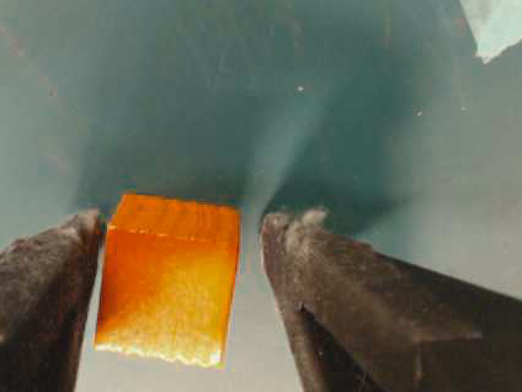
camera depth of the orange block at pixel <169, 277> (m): 0.147
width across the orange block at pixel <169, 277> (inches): 1.1
